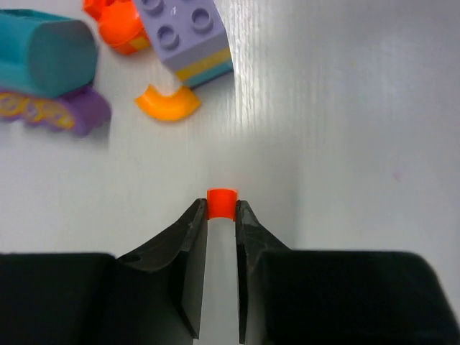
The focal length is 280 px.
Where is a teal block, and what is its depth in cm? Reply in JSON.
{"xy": [210, 75], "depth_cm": 17.5}
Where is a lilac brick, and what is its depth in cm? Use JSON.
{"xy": [185, 30], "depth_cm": 12.6}
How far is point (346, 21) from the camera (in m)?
0.186
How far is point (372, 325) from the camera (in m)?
0.028
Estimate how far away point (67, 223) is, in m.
0.209
